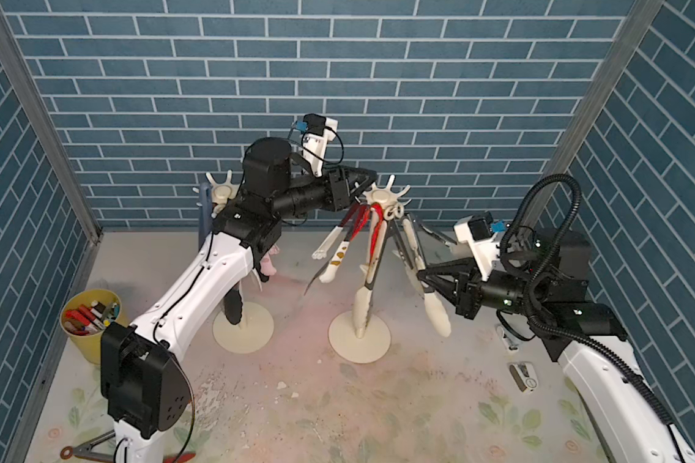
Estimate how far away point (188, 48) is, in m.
0.894
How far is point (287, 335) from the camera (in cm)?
102.1
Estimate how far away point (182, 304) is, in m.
0.540
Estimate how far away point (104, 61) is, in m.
0.915
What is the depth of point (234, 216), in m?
0.629
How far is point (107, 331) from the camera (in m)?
0.518
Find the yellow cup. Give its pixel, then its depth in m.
(85, 297), 0.910 m
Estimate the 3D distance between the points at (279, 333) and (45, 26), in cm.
76.7
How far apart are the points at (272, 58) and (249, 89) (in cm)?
8.2
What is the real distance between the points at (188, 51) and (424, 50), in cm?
47.2
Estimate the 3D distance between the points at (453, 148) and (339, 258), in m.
0.502
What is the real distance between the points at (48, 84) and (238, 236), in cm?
65.2
